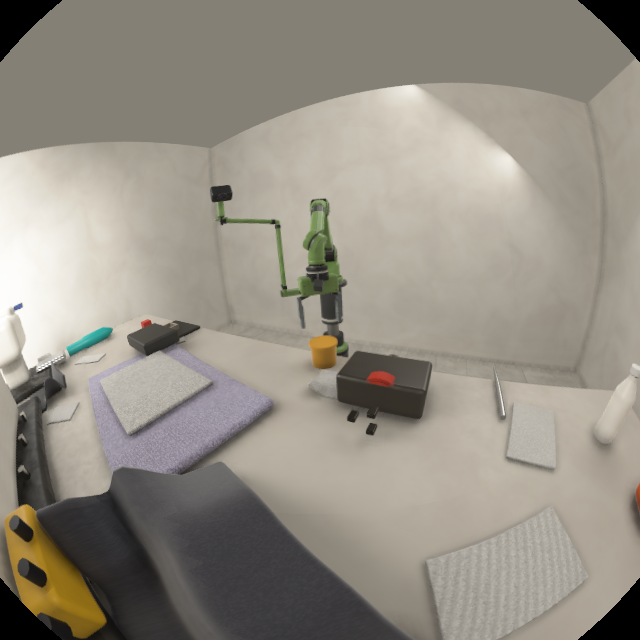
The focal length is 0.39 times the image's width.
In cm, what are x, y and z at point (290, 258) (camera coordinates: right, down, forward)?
(-32.4, -67.6, 265.0)

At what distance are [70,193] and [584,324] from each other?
16.327 ft

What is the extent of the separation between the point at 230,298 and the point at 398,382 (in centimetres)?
322.0

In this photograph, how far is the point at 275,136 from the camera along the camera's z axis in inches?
85.60

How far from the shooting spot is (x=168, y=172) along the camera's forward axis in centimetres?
219.5

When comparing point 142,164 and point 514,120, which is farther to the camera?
point 142,164

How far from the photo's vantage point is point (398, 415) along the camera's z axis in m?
0.533

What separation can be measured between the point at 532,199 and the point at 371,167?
57.13 inches

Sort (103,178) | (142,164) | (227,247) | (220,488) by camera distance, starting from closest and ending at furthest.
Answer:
(220,488), (103,178), (142,164), (227,247)

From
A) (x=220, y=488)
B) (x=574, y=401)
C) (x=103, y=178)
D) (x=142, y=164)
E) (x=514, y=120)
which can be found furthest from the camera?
(x=142, y=164)

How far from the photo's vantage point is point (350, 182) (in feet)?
6.698

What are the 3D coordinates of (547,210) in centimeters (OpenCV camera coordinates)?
(187.1, -90.1, 127.6)

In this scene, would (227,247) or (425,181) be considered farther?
(227,247)

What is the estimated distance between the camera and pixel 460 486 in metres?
0.327

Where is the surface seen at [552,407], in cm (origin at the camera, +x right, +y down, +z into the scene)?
(62.5, 23.5, 42.5)

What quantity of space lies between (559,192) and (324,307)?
2.191m

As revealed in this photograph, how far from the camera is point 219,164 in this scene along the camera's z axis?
2647mm

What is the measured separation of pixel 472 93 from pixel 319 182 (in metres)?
1.742

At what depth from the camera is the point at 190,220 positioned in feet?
8.681

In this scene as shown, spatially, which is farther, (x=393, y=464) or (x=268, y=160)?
(x=268, y=160)

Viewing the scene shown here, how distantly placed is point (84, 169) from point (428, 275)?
3.525 metres

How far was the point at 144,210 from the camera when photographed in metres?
2.067

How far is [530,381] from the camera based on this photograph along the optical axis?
5.153ft
